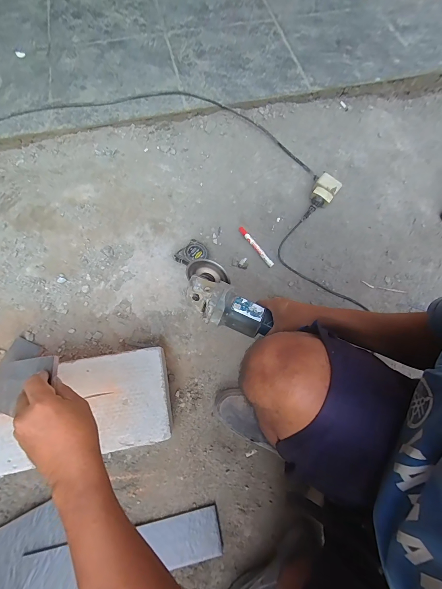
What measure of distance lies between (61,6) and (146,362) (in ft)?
4.89

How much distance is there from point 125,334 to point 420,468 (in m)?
0.63

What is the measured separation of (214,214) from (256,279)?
0.23 m

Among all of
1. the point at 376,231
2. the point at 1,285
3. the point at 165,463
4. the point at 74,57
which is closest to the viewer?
the point at 165,463

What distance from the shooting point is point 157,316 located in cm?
73.1

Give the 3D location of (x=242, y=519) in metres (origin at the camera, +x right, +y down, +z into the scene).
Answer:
(0.048, 0.504, 0.617)

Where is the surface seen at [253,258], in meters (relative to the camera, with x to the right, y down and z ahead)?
(0.094, -0.104, 0.790)

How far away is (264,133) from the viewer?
854 mm

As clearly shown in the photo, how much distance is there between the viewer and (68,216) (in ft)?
2.52

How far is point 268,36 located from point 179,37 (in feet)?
1.09

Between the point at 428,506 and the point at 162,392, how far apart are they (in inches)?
19.30

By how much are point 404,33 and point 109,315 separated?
4.511 ft

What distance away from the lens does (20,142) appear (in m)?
0.84

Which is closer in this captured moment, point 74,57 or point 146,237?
point 146,237

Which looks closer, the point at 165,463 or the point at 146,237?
the point at 165,463

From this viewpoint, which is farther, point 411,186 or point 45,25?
point 45,25

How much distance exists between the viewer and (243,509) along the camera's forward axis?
2.045ft

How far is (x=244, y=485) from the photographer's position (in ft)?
2.10

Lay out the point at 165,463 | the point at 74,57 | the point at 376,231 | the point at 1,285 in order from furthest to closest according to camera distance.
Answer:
the point at 74,57 > the point at 376,231 > the point at 1,285 > the point at 165,463

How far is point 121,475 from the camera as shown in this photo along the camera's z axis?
621 mm

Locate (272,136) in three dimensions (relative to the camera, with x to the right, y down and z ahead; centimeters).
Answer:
(15.7, -48.7, 84.9)

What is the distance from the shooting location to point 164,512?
0.61m

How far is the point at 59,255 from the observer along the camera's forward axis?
2.433 feet
